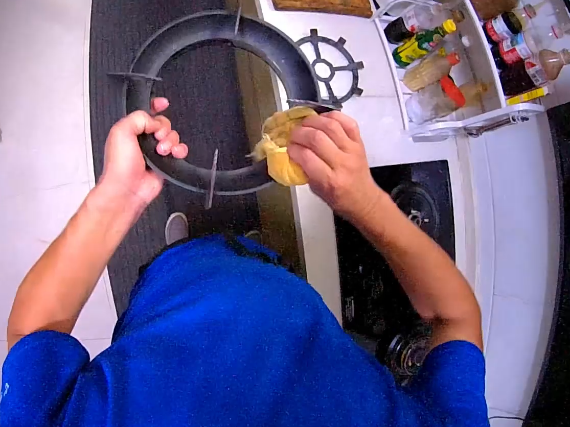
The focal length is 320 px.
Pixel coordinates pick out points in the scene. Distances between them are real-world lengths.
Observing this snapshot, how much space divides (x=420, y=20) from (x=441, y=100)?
0.236m

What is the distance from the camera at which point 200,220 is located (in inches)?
54.30

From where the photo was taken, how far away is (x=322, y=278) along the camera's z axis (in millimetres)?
786

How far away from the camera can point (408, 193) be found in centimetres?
86.9

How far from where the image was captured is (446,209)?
90.8 centimetres

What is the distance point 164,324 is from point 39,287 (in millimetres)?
152

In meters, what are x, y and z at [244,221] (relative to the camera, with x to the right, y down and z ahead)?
(-0.169, 0.034, 1.304)

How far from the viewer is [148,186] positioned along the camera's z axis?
12.68 inches

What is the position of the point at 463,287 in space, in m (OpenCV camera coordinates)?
(0.244, 0.099, 0.366)

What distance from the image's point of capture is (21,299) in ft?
0.847

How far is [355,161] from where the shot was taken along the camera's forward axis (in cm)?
35.8

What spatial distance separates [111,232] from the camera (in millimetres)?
301

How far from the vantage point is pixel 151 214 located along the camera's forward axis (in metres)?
1.333

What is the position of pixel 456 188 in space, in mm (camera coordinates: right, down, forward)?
(573, -79, 927)
